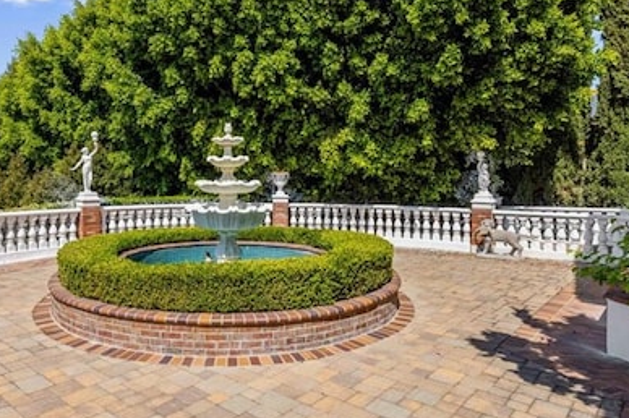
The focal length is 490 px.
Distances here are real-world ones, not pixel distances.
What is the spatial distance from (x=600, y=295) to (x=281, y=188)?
7287mm

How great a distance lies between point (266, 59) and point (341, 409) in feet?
34.3

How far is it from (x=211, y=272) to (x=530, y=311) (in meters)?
4.69

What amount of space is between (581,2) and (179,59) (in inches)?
419

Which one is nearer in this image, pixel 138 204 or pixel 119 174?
pixel 138 204

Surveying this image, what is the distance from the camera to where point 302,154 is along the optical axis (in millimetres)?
14556

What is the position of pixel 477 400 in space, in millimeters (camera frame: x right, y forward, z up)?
(1368, 4615, -1638)

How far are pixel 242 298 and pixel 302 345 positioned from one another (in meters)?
0.85

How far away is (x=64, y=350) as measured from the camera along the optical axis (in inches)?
208

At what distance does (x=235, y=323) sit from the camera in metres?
5.43

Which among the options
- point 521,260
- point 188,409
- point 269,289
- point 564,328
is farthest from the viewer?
point 521,260

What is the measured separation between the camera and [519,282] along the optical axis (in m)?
9.41

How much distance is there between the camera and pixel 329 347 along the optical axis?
5.79 meters

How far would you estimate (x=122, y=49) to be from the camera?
1520cm

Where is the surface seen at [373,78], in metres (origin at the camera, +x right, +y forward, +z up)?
(1.49, 13.04, 3.44)

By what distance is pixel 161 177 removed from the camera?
15795 millimetres

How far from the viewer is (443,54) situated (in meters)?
12.3

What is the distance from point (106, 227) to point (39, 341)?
6480mm

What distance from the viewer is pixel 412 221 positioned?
1338 cm

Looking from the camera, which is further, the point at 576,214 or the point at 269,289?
the point at 576,214

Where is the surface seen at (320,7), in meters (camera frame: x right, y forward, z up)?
(0.12, 13.06, 5.44)

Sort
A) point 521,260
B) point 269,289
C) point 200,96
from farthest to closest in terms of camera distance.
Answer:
point 200,96 > point 521,260 > point 269,289

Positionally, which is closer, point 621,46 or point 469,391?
point 469,391
